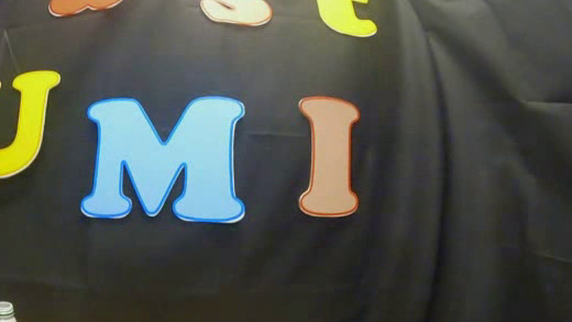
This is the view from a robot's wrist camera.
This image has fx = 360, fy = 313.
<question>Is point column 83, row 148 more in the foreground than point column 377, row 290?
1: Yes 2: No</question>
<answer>1: Yes</answer>
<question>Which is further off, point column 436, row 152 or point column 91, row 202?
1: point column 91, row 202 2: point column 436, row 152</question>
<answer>2: point column 436, row 152</answer>
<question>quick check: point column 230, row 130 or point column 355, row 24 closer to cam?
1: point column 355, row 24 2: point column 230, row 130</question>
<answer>2: point column 230, row 130</answer>
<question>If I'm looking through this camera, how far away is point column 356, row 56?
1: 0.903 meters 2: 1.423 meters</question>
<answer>1: 0.903 meters</answer>
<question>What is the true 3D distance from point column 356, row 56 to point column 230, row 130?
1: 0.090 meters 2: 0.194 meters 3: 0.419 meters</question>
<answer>3: 0.419 meters</answer>
